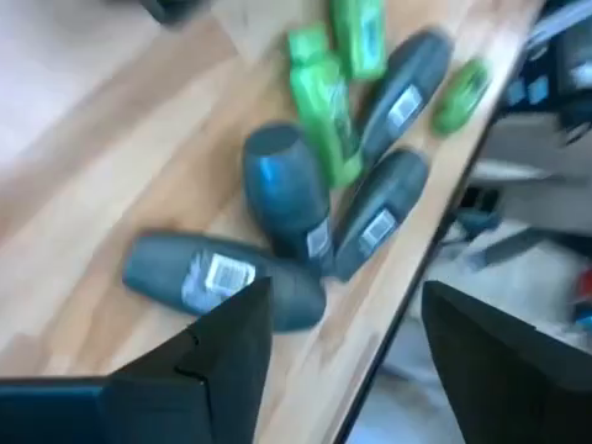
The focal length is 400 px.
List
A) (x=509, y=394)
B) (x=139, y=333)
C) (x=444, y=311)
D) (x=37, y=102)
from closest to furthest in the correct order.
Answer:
(x=509, y=394), (x=444, y=311), (x=37, y=102), (x=139, y=333)

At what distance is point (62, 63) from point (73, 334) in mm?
115

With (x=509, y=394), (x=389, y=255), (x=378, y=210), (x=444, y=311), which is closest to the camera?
(x=509, y=394)

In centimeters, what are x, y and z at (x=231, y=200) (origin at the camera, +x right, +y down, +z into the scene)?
(-3.7, -1.2, 23.1)

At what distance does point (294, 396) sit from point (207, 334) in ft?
0.844

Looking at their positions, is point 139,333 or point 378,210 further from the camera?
point 378,210

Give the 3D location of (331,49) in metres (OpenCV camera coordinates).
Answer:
(0.023, -0.113, 0.263)

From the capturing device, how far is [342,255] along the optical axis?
278 mm

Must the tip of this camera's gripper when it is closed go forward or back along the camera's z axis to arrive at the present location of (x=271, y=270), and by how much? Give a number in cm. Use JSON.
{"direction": "forward", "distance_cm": 10.2}

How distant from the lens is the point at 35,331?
17.0 centimetres

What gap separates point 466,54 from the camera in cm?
42.1

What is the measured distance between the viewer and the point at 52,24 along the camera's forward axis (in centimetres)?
16.0

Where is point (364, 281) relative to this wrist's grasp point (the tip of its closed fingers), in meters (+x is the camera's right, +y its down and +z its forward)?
(0.045, 0.032, 0.237)

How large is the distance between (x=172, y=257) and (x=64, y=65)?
0.089 m

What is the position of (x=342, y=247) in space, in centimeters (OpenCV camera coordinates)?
(3.2, 1.8, 27.7)

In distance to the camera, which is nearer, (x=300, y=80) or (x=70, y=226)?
(x=70, y=226)

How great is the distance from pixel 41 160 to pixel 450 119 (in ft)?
1.087

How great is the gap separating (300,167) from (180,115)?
6.5 cm

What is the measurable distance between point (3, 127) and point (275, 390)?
226mm

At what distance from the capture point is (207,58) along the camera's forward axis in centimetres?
20.6

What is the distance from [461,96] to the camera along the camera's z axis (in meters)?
0.367

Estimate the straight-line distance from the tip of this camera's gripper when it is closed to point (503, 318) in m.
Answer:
0.041

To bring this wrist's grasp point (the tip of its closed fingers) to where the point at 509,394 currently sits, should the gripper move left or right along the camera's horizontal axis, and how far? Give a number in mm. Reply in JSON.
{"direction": "right", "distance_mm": 22}

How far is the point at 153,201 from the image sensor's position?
0.648 feet

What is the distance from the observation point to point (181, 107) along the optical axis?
7.89 inches

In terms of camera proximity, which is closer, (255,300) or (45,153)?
(255,300)

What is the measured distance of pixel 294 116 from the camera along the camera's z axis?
0.253 metres
